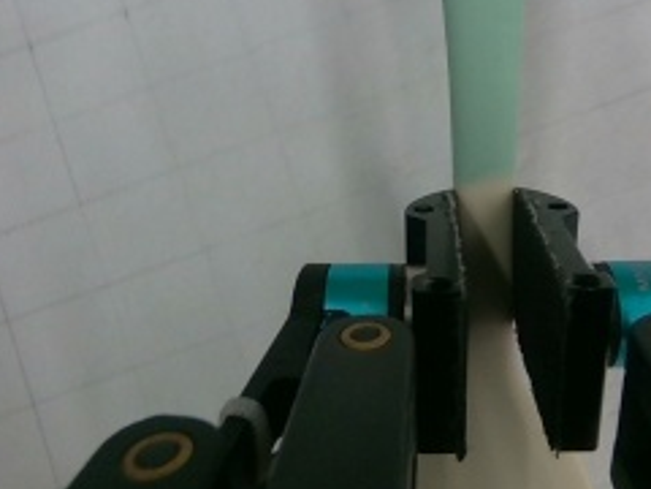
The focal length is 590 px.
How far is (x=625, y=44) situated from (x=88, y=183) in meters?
0.128

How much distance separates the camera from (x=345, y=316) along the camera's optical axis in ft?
0.263

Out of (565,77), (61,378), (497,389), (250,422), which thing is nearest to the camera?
(250,422)

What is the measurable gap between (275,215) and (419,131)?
38 millimetres

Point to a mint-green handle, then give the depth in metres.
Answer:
[481,28], 0.087 metres

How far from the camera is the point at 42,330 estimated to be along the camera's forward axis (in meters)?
0.148

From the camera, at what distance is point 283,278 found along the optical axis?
137mm

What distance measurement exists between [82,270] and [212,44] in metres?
0.060

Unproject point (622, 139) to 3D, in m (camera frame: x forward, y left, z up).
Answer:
(0.123, -0.066, 0.023)

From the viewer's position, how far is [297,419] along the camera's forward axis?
0.187 feet

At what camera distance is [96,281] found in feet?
0.479

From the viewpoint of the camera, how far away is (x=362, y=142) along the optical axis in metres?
0.134

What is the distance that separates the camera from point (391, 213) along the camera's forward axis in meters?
0.133

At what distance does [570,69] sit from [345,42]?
0.170ft

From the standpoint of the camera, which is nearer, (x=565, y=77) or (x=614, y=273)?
(x=614, y=273)

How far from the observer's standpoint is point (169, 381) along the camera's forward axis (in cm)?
14.2

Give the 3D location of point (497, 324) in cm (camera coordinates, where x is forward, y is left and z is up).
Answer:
(10.4, -3.1, -1.5)

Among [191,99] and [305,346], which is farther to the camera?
[191,99]
